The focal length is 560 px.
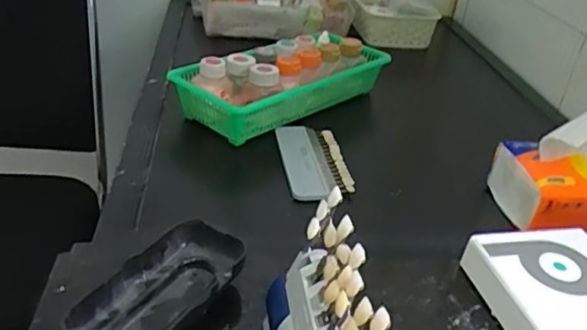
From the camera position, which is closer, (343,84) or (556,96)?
(343,84)

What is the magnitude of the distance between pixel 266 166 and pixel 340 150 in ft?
0.30

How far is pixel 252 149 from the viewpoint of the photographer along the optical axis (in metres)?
0.64

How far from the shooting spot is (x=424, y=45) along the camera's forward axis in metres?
0.99

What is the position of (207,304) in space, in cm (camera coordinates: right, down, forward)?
(-4.7, 7.7, 30.5)

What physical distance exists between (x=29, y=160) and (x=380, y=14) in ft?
2.25

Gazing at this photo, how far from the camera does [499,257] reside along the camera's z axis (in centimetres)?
35.7

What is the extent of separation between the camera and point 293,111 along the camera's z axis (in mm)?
682

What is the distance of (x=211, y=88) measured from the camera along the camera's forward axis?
0.66m

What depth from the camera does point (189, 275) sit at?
347 mm

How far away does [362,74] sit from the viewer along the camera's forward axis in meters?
0.75

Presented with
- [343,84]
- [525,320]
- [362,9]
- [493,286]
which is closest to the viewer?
[525,320]

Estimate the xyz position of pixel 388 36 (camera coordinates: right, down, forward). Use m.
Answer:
(0.166, -0.223, 0.969)

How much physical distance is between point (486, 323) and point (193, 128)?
44.1 cm

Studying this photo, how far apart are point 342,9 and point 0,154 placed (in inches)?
26.80

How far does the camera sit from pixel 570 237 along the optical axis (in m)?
0.38

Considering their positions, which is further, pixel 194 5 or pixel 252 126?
pixel 194 5

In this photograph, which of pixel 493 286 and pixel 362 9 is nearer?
pixel 493 286

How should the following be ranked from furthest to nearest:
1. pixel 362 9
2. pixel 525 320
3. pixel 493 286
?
pixel 362 9
pixel 493 286
pixel 525 320

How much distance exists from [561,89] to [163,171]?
0.60 m

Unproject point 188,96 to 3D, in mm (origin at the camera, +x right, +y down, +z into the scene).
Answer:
(-128, -83, 676)

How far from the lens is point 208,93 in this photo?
65.1cm

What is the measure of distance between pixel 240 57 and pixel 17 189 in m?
0.60
